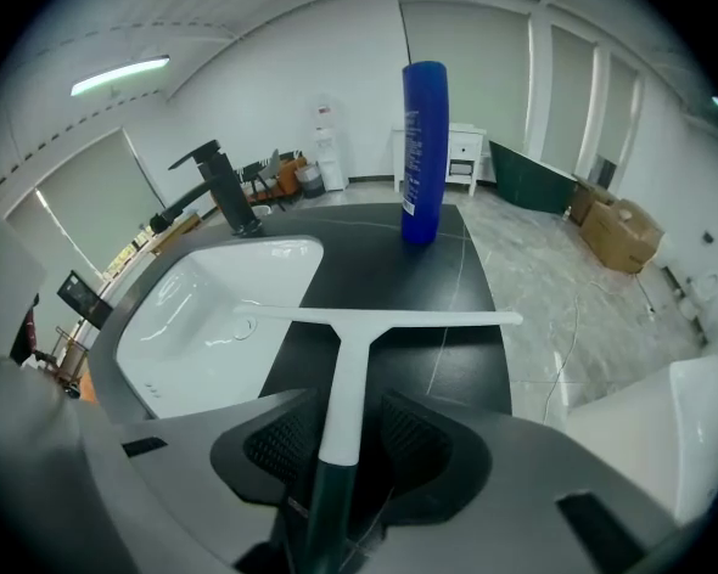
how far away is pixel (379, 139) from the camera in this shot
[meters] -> 2.055 m
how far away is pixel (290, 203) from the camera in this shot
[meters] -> 2.395 m
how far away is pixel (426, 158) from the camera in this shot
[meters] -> 0.148 m
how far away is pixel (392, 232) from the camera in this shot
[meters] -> 0.246 m
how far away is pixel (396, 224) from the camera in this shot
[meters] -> 0.259 m
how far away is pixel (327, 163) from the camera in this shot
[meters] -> 2.172 m
